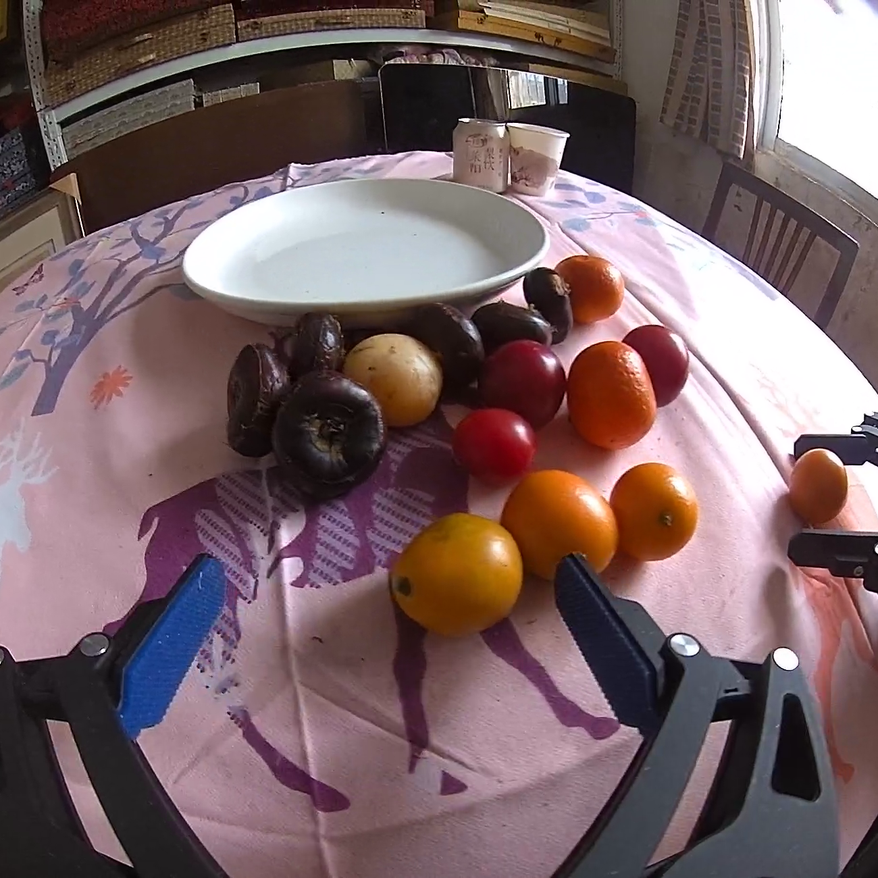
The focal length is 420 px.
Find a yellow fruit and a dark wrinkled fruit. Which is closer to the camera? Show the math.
Yellow fruit: pixel (455, 580), depth ≈ 10.4 cm
Dark wrinkled fruit: pixel (327, 428), depth ≈ 14.7 cm
Comparison: 10.4 < 14.7
Closer to the camera: yellow fruit
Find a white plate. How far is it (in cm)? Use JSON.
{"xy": [350, 248], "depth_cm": 29.1}
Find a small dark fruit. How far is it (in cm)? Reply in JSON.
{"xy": [546, 291], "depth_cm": 18.8}
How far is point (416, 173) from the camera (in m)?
0.461
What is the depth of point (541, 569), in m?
0.120
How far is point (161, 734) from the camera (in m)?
0.098
